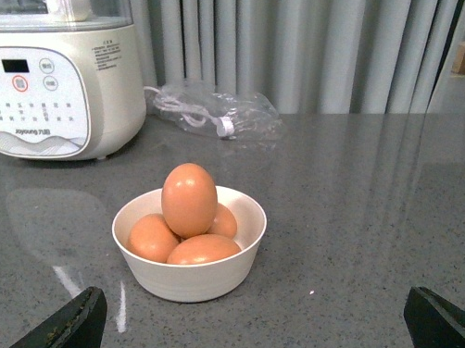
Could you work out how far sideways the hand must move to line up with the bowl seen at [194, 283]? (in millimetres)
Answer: The left/right displacement of the bowl seen at [194, 283] relative to the tool tip is 24 millimetres to the left.
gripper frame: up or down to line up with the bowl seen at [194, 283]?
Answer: In the gripper frame, the vertical direction toward the bowl seen at [194, 283] is down.
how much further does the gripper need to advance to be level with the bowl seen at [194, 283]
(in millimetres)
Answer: The approach-axis offset between the TCP and the bowl seen at [194, 283] is 120 millimetres.
